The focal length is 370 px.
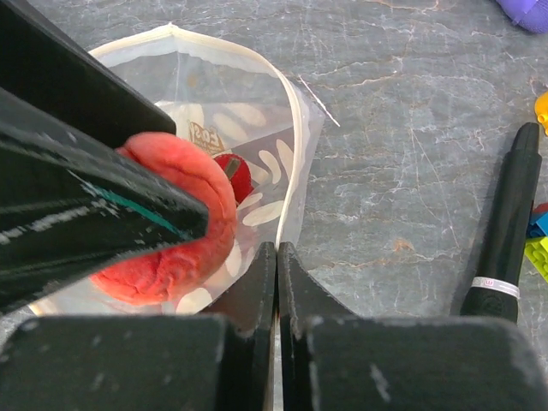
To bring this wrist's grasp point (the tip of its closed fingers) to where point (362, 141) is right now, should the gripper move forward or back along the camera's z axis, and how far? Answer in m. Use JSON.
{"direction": "forward", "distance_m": 0.224}

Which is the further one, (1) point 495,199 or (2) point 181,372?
(1) point 495,199

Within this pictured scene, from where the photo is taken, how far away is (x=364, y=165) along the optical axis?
0.369 metres

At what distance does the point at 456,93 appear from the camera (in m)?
0.384

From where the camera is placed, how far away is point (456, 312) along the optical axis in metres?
0.346

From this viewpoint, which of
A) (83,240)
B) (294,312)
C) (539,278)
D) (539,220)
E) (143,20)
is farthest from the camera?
(143,20)

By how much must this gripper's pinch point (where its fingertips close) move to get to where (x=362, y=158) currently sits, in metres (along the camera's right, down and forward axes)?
(0.088, -0.064, 0.221)

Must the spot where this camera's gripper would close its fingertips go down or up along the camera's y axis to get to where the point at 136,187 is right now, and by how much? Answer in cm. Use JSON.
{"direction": "up", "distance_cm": 2.2}

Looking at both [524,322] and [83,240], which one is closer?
[83,240]

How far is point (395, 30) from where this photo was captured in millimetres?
395

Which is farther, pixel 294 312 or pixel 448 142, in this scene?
pixel 448 142

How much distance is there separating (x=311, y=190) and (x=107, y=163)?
28.6 centimetres

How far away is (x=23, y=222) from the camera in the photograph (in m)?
0.086

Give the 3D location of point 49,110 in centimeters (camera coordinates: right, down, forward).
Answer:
(-7.5, -3.2, 12.5)

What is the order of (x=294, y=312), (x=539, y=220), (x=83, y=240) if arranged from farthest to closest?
(x=539, y=220) > (x=83, y=240) > (x=294, y=312)

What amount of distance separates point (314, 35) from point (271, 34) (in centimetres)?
4.6

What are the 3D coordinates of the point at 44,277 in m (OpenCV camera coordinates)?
(-0.061, 0.019, 0.099)

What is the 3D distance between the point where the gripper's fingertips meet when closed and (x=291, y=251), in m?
0.018

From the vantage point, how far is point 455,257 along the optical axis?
1.164 ft

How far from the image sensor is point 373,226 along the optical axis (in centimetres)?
35.9

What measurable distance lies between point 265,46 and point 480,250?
30.1 cm

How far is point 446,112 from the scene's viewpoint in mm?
380

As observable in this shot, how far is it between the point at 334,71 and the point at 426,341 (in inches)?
15.30

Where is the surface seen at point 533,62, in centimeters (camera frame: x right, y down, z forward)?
(28.1, -15.5, 39.1)

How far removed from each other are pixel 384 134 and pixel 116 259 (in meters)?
0.321

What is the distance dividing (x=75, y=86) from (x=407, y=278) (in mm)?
318

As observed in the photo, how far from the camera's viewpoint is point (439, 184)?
0.367 m
